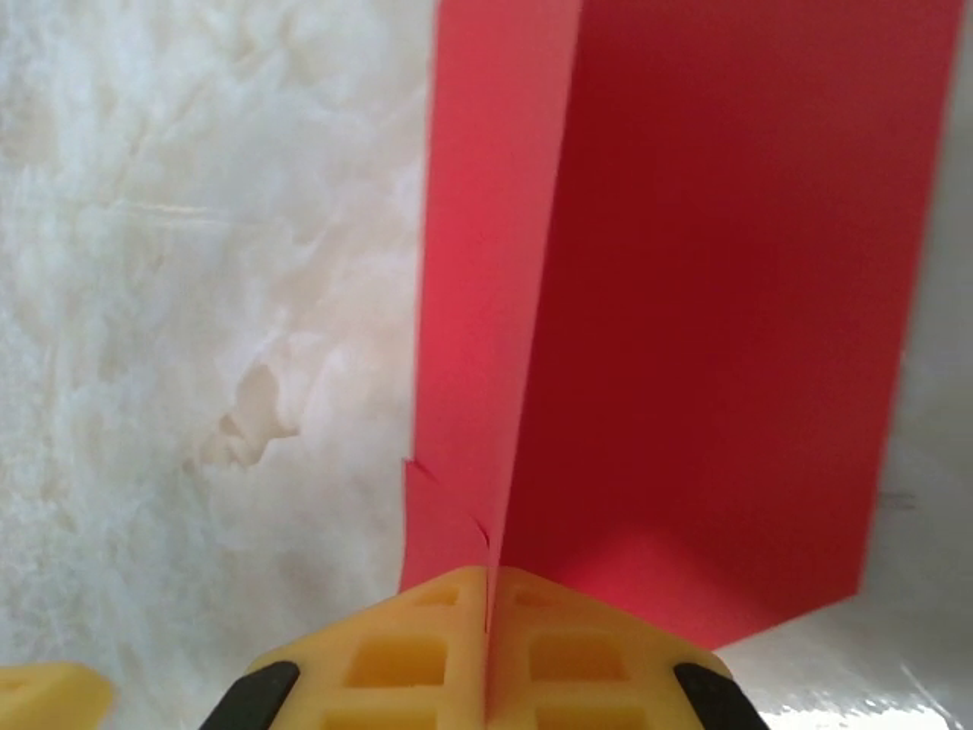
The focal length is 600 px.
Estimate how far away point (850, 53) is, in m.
0.080
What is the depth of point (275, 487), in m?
0.184
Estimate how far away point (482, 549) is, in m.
0.129
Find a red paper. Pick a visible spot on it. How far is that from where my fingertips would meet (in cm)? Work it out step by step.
Where the fingertips would meet: at (491, 597), depth ≈ 9.3 cm
Red paper: at (690, 441), depth ≈ 9.7 cm
Forward = object depth - fingertip depth = 9.7 - 9.3 = 0.4 cm
Right of the fingertips ≈ 3.2 cm
Down from the fingertips ≈ -2.4 cm
Total distance = sqrt(forward^2 + right^2 + down^2) = sqrt(0.4^2 + 3.2^2 + (-2.4)^2) = 4.0 cm
